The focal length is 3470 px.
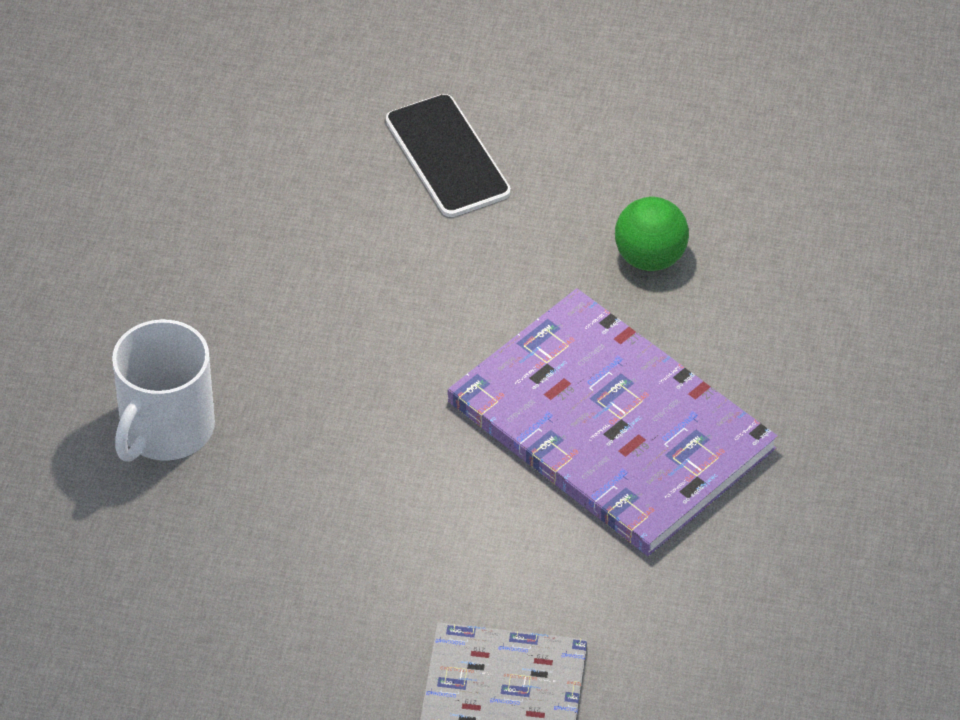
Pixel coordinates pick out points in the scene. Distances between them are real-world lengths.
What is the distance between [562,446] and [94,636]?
43.2cm

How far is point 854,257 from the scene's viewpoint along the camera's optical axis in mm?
3134

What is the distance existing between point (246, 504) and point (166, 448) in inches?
3.38

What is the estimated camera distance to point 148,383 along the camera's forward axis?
9.902 feet

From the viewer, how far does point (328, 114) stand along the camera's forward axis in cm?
324.4

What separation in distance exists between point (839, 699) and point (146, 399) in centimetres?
63.0

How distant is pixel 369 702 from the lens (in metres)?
2.824

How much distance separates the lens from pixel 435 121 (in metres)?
3.228

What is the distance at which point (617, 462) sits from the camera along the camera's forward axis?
296.0 cm

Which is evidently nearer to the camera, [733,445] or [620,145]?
[733,445]

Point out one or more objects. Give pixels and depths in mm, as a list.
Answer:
- book [612,421]: 2989 mm
- phone [447,155]: 3201 mm

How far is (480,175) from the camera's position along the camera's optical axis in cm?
318.5

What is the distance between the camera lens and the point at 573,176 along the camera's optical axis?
3196 mm

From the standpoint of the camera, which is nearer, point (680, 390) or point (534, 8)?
point (680, 390)

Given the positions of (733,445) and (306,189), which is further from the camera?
(306,189)

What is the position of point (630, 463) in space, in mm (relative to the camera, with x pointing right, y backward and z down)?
(128, -2960, 88)

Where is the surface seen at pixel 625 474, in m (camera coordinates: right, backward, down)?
(0.124, -2.952, 0.097)

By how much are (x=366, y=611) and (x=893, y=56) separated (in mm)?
811
